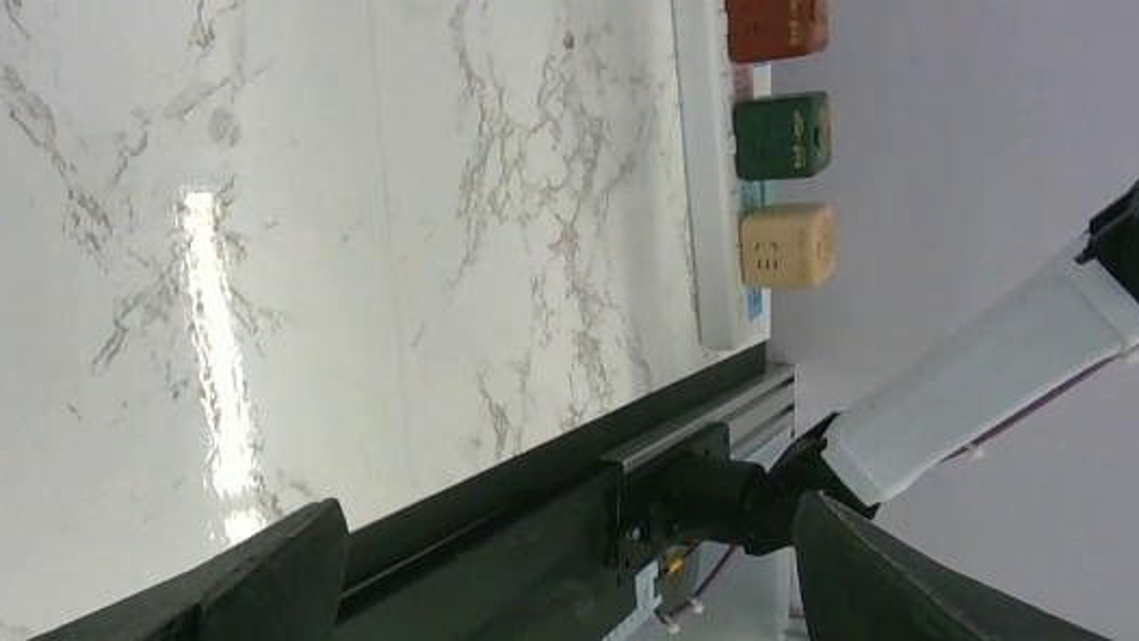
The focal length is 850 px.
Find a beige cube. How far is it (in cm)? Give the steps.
Position in the image: (784, 247)
Edge pixels: (739, 246), (834, 246)
Size in pixels = 834 − 739 = 95 px
True size ≈ 7.4 cm
Depth = focal length × true size / size in pixels = 850 × 7.4 / 95 = 66.2 cm
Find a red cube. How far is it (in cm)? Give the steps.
Position in the image: (778, 14)
Edge pixels: (727, 19), (829, 11)
Size in pixels = √((829 − 727)² + (19 − 11)²) = 102 px
True size ≈ 7.0 cm
Depth = focal length × true size / size in pixels = 850 × 7.0 / 102 = 58.3 cm
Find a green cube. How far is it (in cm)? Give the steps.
Position in the image: (780, 137)
Edge pixels: (735, 139), (830, 134)
Size in pixels = √((830 − 735)² + (139 − 134)²) = 95 px
True size ≈ 6.9 cm
Depth = focal length × true size / size in pixels = 850 × 6.9 / 95 = 61.7 cm
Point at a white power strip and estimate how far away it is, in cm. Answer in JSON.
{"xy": [704, 139], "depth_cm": 62.1}
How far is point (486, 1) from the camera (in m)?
0.420
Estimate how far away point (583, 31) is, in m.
0.499
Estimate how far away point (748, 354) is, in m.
0.821
